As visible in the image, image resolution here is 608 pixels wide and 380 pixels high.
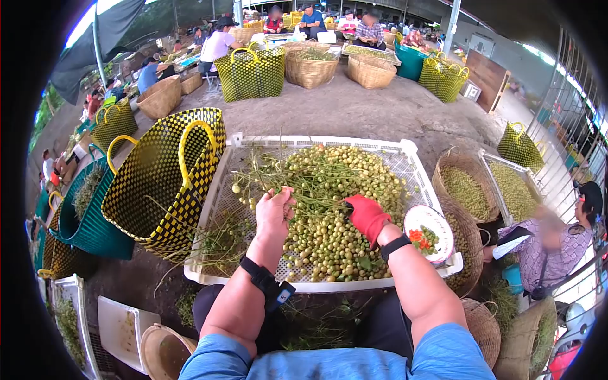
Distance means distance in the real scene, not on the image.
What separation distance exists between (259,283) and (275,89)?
1.815 meters

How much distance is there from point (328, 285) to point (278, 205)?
23.4cm

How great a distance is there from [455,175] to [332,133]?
3.007ft

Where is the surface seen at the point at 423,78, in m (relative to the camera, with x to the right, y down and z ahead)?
(1.369, -1.651, 2.039)

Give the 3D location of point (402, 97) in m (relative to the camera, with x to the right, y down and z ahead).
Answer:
(0.959, -1.234, 2.020)

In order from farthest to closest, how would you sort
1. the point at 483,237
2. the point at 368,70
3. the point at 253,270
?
the point at 368,70, the point at 483,237, the point at 253,270

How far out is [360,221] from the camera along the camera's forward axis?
42.8 centimetres

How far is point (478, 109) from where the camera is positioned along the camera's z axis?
206.5cm

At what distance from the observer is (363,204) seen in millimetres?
433

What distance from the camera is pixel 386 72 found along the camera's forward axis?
1774 millimetres

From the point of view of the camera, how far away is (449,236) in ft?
1.735

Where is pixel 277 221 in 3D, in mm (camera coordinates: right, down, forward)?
(-85, 43, 353)

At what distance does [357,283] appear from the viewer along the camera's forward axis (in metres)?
0.458

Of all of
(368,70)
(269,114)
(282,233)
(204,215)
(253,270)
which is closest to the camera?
(253,270)

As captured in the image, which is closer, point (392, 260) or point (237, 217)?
point (392, 260)

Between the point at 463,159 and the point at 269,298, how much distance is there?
1621mm

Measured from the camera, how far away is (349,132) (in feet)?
4.691

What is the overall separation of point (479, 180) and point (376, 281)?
119.5cm

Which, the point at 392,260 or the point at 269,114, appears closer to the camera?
the point at 392,260

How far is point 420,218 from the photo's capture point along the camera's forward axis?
1.948 ft

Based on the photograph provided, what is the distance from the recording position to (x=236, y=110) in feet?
5.294

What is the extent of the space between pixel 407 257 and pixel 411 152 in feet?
1.924

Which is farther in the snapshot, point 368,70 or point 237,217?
point 368,70
